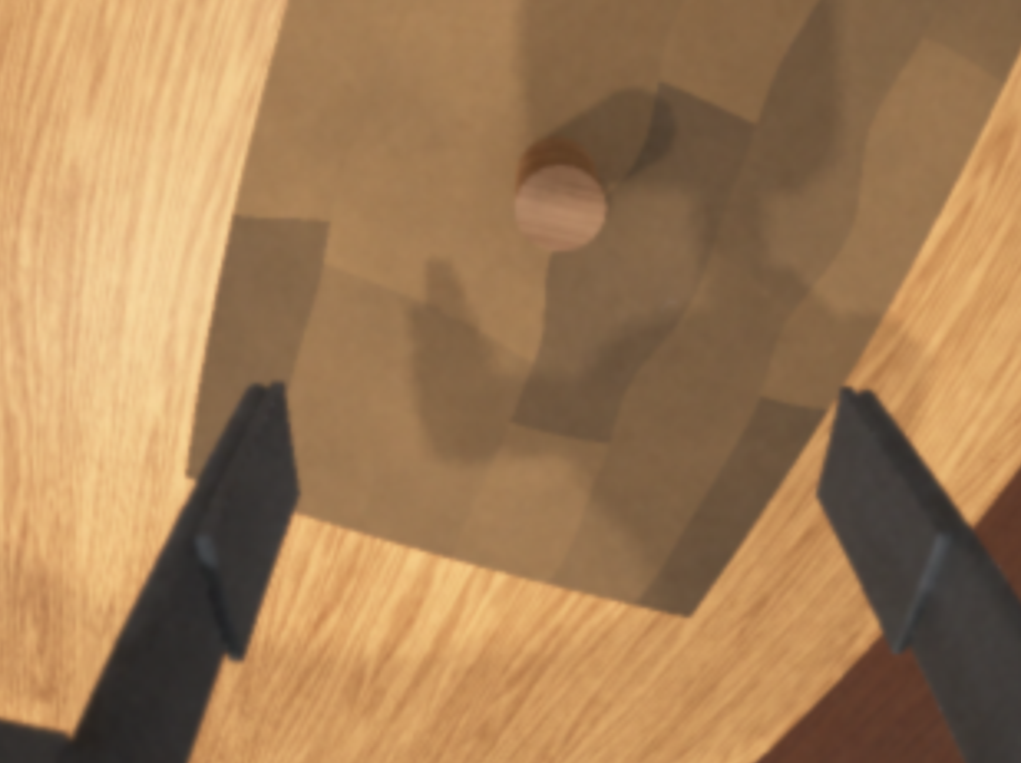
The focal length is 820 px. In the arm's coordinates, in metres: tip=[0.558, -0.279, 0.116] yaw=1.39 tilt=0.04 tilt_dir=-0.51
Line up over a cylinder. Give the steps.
Cylinder: pixel (556, 196)
Going straight down, the gripper lands at: (547, 215)
Offset right in the picture ≈ 0.003 m
Offset up in the picture ≈ 0.006 m
Picture right, in the arm's axes = (cos(yaw), sin(yaw)) = (cos(1.39), sin(1.39)) = (0.180, 0.984)
Picture up, in the arm's axes = (-sin(yaw), cos(yaw)) = (-0.984, 0.180)
Move = offset right · picture right + offset up · picture up = 0.003 · (0.180, 0.984) + 0.006 · (-0.984, 0.180) = (-0.005, 0.004) m
Target = tip + move = (0.558, -0.279) + (-0.005, 0.004) = (0.553, -0.275) m
Distance to move = √((-0.005)² + 0.004²) = 0.006 m
Lined up before the move (within 0.02 m)? 0.006 < 0.02, so yes
